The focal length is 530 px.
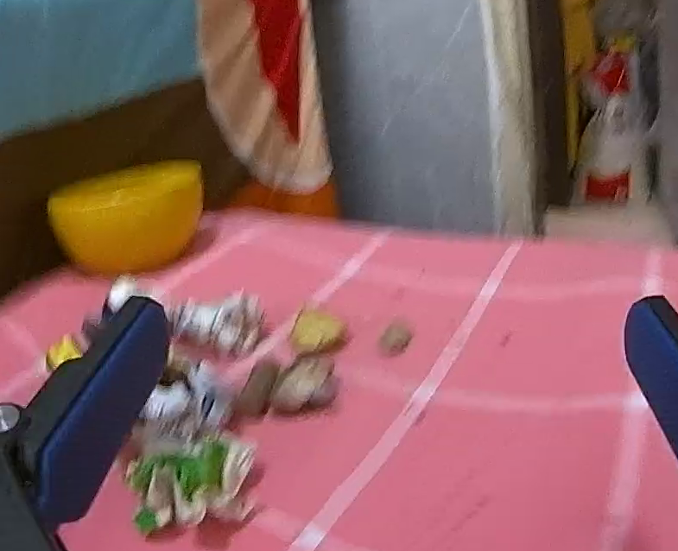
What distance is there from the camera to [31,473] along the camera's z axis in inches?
2.67

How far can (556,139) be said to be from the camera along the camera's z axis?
1421mm

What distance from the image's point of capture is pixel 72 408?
0.260 ft

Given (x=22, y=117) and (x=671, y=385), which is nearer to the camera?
(x=671, y=385)

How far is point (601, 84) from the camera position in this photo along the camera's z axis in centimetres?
133.7

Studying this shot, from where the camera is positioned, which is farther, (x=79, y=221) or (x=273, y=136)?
(x=273, y=136)

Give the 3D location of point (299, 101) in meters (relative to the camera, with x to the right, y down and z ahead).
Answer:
(-0.050, -0.208, 0.616)

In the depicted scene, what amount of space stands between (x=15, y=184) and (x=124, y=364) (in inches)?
13.72

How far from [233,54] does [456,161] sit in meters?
0.372

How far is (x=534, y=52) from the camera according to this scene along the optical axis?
27.36 inches

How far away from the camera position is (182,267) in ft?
1.313

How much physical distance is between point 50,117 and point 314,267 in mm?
242

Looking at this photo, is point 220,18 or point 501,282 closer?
point 501,282

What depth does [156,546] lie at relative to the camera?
18.5 cm

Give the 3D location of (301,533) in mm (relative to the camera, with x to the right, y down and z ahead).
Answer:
(-16, 101, 188)

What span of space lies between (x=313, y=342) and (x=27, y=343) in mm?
192

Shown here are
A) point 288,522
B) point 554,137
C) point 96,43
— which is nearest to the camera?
point 288,522

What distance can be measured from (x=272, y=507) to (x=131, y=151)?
0.372m

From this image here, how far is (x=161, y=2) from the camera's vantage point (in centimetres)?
40.9

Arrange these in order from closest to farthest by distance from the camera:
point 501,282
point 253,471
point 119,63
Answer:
point 253,471, point 501,282, point 119,63

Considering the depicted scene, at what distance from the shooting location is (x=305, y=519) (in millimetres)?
194

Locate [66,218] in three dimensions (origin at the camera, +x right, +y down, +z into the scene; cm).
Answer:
(-20.5, -3.3, 36.0)

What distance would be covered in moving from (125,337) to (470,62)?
0.680 metres
